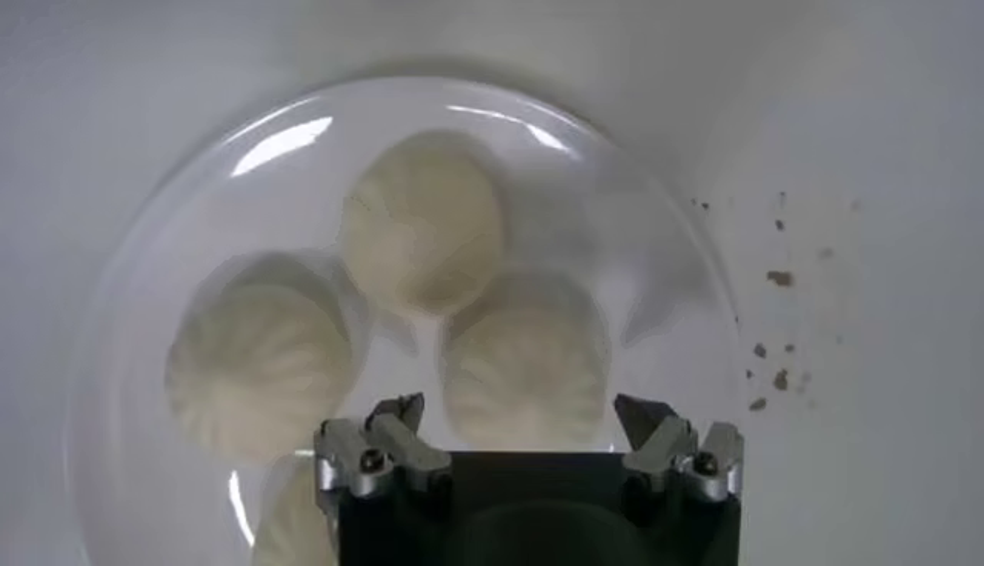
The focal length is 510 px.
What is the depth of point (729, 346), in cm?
26.1
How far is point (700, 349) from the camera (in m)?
0.26
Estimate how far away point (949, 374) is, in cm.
28.3
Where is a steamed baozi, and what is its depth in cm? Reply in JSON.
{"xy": [523, 359], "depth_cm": 24.4}
